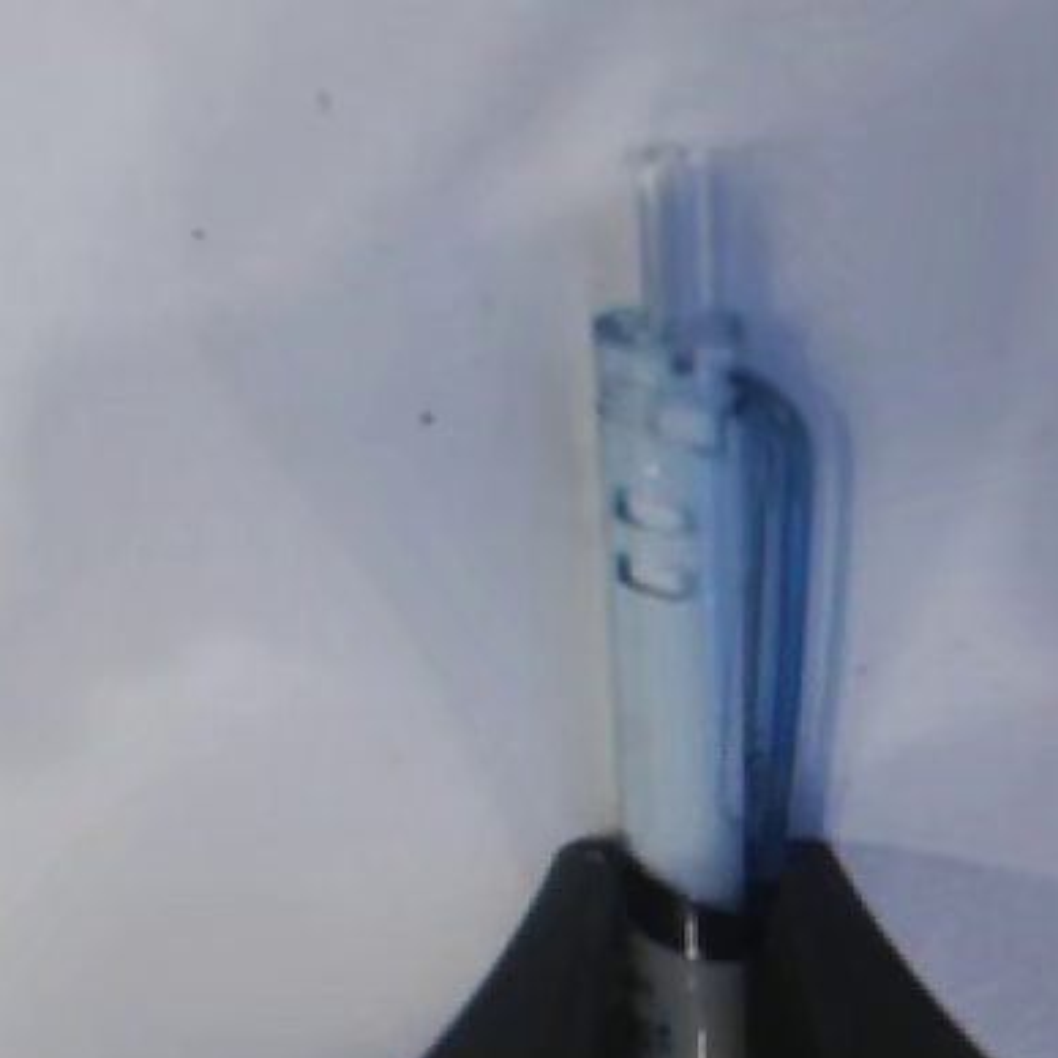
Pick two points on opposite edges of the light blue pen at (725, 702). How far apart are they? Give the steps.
True span ≈ 1.4 cm
Endpoints: (617, 707), (796, 699)
Span in pixels = sqrt((796 - 617)^2 + (707 - 699)^2) = 179 px
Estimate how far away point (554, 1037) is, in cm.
8.5
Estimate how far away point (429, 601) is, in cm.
10.9
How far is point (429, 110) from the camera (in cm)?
9.4
